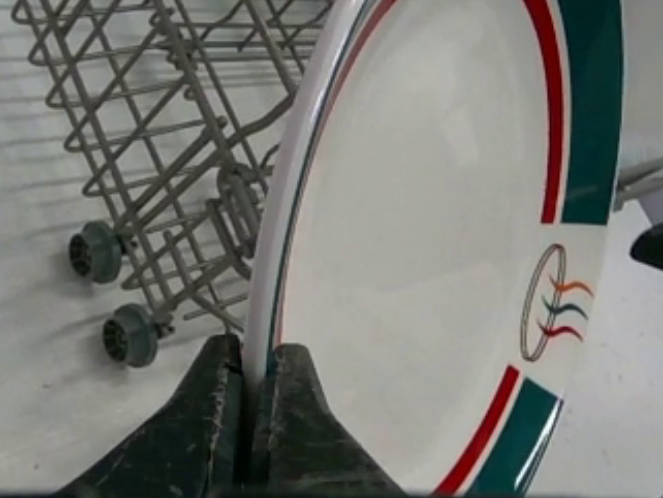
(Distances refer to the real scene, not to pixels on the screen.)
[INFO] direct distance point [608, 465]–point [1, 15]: 592 mm
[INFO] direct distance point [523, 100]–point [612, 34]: 35 mm
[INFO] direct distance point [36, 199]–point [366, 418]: 321 mm
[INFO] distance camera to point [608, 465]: 701 mm
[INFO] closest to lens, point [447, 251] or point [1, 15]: Point [447, 251]
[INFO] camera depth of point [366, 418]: 209 mm
